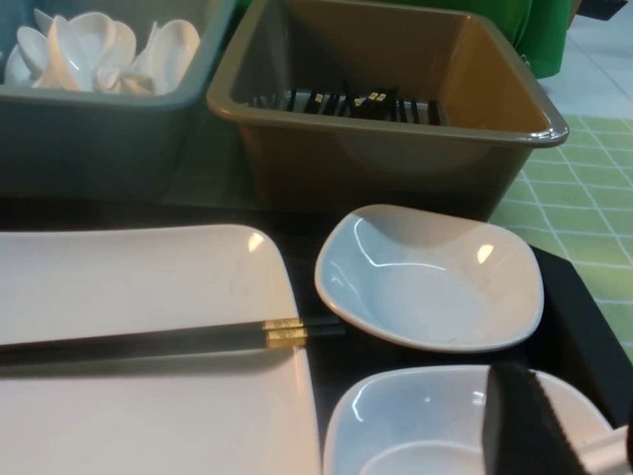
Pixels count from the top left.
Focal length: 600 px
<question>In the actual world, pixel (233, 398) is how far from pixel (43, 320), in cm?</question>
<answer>11.7 centimetres</answer>
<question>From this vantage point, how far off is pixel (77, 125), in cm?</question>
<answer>38.3 centimetres</answer>
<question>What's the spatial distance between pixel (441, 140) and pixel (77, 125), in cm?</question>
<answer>22.2 centimetres</answer>
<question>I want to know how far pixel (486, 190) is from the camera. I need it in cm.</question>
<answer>40.1 centimetres</answer>
